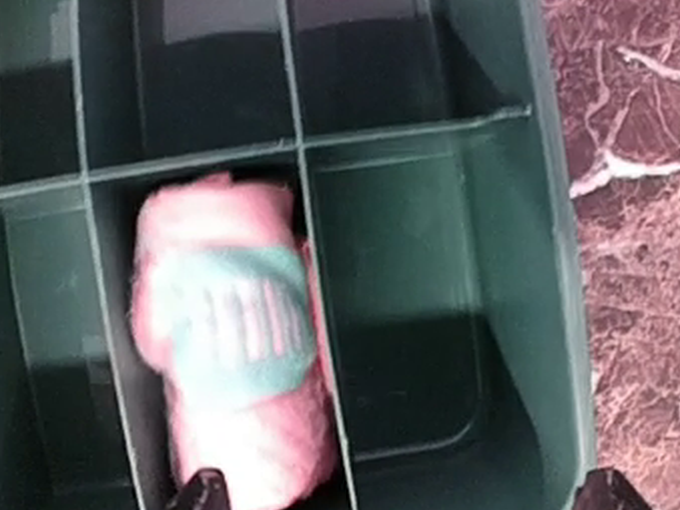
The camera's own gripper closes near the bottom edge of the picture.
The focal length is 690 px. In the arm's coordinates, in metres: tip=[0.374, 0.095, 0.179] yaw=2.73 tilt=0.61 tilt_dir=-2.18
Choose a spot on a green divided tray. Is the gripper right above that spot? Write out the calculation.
Green divided tray: at (552, 167)
Going straight down, the gripper lands at: (349, 327)
Error right in the image ≈ 0.046 m
Error up in the image ≈ 0.049 m
Image right, in the arm's axes = (cos(yaw), sin(yaw)) = (cos(2.73), sin(2.73)) = (-0.916, 0.400)
Image up, in the arm's axes = (-sin(yaw), cos(yaw)) = (-0.400, -0.916)
Move = error right · image right + error up · image up = 0.046 · (-0.916, 0.400) + 0.049 · (-0.400, -0.916) = (-0.062, -0.026) m
Target = tip + move = (0.374, 0.095) + (-0.062, -0.026) = (0.312, 0.069) m
Distance to move = √((-0.062)² + (-0.026)²) = 0.067 m
Lined up (within 0.02 m)? 0.067 ≥ 0.02, so no
